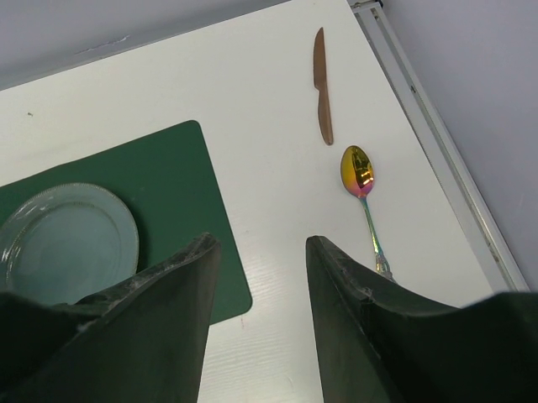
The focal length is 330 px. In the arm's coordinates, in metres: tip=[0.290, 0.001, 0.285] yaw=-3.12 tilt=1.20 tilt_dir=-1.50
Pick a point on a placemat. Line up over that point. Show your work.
Placemat: pixel (161, 174)
Going straight down, the gripper lands at: (291, 286)
Error right in the picture ≈ -0.188 m
Error up in the picture ≈ 0.161 m
Picture right, in the arm's axes = (cos(yaw), sin(yaw)) = (cos(-3.12), sin(-3.12)) = (-1.000, -0.022)
Picture up, in the arm's axes = (-sin(yaw), cos(yaw)) = (0.022, -1.000)
Move = error right × picture right + error up × picture up = -0.188 × (-1.000, -0.022) + 0.161 × (0.022, -1.000) = (0.192, -0.157) m
Goal = tip + move = (0.290, 0.001) + (0.192, -0.157) = (0.482, -0.156) m
Distance to move = √(0.192² + (-0.157)²) = 0.248 m
Lined up to begin with (within 0.02 m)? 0.248 ≥ 0.02, so no
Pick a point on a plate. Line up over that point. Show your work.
Plate: pixel (70, 241)
Going straight down, the gripper lands at: (291, 286)
Error right in the picture ≈ -0.308 m
Error up in the picture ≈ 0.061 m
Picture right, in the arm's axes = (cos(yaw), sin(yaw)) = (cos(-3.12), sin(-3.12)) = (-1.000, -0.022)
Picture up, in the arm's axes = (-sin(yaw), cos(yaw)) = (0.022, -1.000)
Move = error right × picture right + error up × picture up = -0.308 × (-1.000, -0.022) + 0.061 × (0.022, -1.000) = (0.309, -0.054) m
Goal = tip + move = (0.290, 0.001) + (0.309, -0.054) = (0.599, -0.053) m
Distance to move = √(0.309² + (-0.054)²) = 0.314 m
Lined up to begin with (within 0.02 m)? 0.314 ≥ 0.02, so no
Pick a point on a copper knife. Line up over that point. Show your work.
Copper knife: pixel (320, 63)
Going straight down, the gripper lands at: (291, 286)
Error right in the picture ≈ 0.054 m
Error up in the picture ≈ 0.342 m
Picture right, in the arm's axes = (cos(yaw), sin(yaw)) = (cos(-3.12), sin(-3.12)) = (-1.000, -0.022)
Picture up, in the arm's axes = (-sin(yaw), cos(yaw)) = (0.022, -1.000)
Move = error right × picture right + error up × picture up = 0.054 × (-1.000, -0.022) + 0.342 × (0.022, -1.000) = (-0.046, -0.343) m
Goal = tip + move = (0.290, 0.001) + (-0.046, -0.343) = (0.244, -0.342) m
Distance to move = √((-0.046)² + (-0.343)²) = 0.346 m
Lined up to begin with (within 0.02 m)? 0.346 ≥ 0.02, so no
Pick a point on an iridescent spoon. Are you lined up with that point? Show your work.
Iridescent spoon: pixel (356, 167)
Going straight down, the gripper lands at: (291, 286)
Error right in the picture ≈ 0.088 m
Error up in the picture ≈ 0.147 m
Picture right, in the arm's axes = (cos(yaw), sin(yaw)) = (cos(-3.12), sin(-3.12)) = (-1.000, -0.022)
Picture up, in the arm's axes = (-sin(yaw), cos(yaw)) = (0.022, -1.000)
Move = error right × picture right + error up × picture up = 0.088 × (-1.000, -0.022) + 0.147 × (0.022, -1.000) = (-0.085, -0.149) m
Goal = tip + move = (0.290, 0.001) + (-0.085, -0.149) = (0.205, -0.148) m
Distance to move = √((-0.085)² + (-0.149)²) = 0.172 m
Lined up (within 0.02 m)? 0.172 ≥ 0.02, so no
